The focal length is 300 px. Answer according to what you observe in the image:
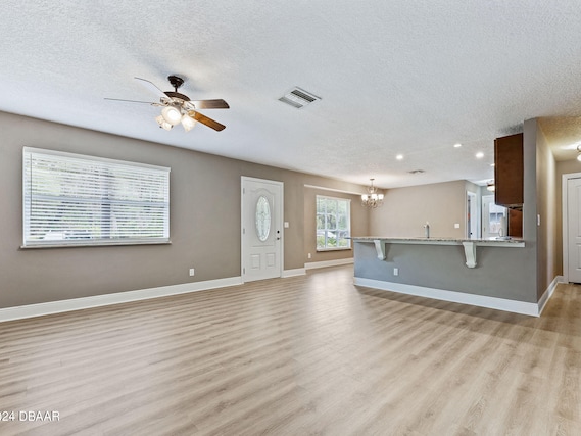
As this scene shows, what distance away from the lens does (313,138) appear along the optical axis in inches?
184

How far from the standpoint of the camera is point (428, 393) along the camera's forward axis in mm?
1977

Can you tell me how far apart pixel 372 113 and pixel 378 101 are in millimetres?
358

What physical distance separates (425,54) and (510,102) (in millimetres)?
1624

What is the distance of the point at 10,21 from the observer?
7.15 feet

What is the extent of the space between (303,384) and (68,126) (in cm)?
457

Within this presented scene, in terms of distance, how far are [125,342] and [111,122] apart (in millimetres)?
2854

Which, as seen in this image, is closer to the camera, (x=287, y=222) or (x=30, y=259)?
(x=30, y=259)

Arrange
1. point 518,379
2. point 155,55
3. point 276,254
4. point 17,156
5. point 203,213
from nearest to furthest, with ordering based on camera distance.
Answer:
1. point 518,379
2. point 155,55
3. point 17,156
4. point 203,213
5. point 276,254

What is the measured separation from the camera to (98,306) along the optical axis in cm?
438

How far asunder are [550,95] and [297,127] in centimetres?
291

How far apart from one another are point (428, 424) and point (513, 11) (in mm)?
2656

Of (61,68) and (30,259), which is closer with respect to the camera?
(61,68)

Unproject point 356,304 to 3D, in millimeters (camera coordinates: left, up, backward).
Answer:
(-969, -1257, -4263)

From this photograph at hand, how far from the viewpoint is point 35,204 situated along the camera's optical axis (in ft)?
13.1

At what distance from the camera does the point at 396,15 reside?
1.98m

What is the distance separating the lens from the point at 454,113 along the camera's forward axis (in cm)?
363

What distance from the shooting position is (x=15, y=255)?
3889 mm

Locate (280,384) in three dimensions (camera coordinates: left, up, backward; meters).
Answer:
(0.07, -1.20, -2.14)

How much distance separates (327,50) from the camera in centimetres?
239

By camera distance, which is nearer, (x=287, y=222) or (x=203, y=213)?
(x=203, y=213)

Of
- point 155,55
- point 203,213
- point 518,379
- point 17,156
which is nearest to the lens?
point 518,379

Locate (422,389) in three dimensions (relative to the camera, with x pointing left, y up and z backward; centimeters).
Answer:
(-92, -120, -203)
